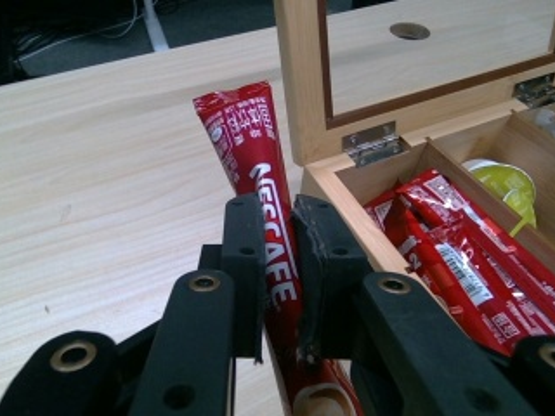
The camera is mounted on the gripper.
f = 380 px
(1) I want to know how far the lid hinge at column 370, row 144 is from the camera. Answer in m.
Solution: 0.227 m, roughly.
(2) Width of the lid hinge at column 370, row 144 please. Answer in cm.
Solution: Approximately 1.9 cm.
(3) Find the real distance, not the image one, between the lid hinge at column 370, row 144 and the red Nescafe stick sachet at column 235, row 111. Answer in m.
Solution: They're about 0.132 m apart.
